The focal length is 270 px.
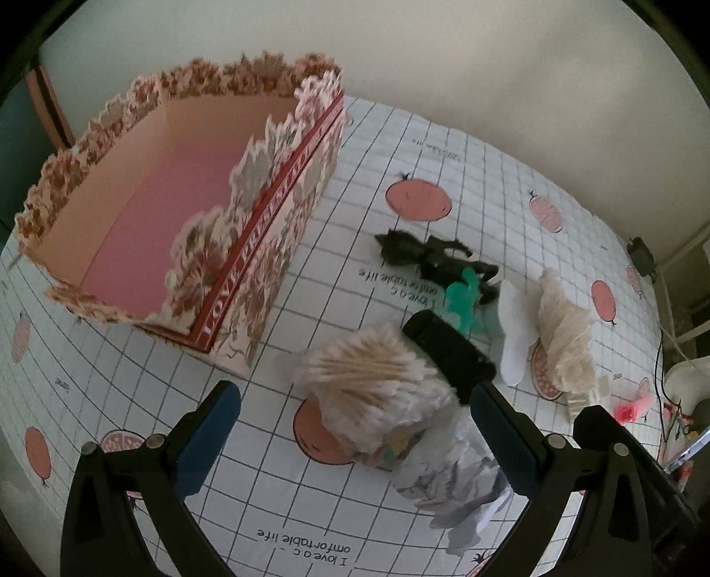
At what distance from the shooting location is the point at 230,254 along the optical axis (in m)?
0.111

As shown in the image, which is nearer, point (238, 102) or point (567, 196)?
point (238, 102)

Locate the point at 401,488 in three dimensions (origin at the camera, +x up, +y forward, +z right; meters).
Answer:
(-0.110, 0.135, 0.028)

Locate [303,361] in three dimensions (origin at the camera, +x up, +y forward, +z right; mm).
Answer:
(-36, 171, -32)

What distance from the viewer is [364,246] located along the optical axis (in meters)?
0.228

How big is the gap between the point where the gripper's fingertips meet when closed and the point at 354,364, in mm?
29

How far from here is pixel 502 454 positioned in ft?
0.249

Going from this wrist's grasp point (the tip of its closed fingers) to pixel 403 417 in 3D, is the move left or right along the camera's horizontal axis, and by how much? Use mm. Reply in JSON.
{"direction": "right", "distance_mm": 27}

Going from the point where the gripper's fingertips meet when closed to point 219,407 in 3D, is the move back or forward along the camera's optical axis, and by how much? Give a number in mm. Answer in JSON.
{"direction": "back", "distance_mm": 46}

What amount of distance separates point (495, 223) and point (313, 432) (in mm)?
273

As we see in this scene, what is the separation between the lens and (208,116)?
217 mm

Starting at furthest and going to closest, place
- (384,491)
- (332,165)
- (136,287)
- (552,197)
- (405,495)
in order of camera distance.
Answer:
(552,197) → (332,165) → (136,287) → (384,491) → (405,495)

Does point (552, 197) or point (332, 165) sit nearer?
point (332, 165)

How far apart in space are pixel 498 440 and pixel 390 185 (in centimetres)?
25.1

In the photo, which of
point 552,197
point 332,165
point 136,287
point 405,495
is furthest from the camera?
point 552,197

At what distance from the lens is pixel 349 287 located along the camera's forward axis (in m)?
0.212

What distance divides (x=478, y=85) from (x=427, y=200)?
26.6 cm

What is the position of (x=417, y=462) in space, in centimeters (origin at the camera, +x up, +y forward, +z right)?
(-8.6, 12.9, 3.5)

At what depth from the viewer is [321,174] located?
0.210 metres

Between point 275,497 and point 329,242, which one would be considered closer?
point 275,497

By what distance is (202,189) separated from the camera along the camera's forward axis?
229mm

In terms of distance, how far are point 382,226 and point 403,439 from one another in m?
0.178

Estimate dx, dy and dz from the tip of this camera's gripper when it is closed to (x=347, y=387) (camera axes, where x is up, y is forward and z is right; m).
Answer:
(-0.012, 0.019, -0.003)

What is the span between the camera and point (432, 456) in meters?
0.124

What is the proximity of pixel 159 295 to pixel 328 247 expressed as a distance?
15.2cm

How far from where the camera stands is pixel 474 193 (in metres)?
0.277

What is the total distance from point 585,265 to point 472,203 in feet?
0.635
